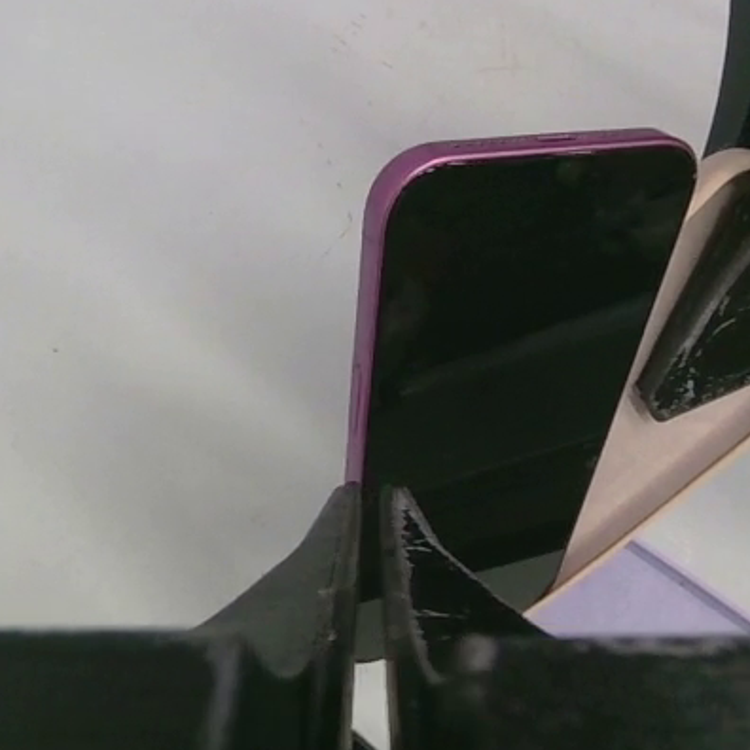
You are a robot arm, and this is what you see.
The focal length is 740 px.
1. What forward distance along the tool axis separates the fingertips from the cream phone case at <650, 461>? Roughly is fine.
4 centimeters
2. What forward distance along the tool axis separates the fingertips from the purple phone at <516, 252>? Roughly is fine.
3 centimeters
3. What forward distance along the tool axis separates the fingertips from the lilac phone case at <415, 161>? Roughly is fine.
3 centimeters
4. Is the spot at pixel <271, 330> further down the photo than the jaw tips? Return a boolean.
False
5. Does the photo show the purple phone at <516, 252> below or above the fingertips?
Above
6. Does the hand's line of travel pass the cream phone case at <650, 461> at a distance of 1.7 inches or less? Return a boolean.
False
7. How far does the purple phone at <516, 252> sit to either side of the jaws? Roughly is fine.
Right: 3 centimeters
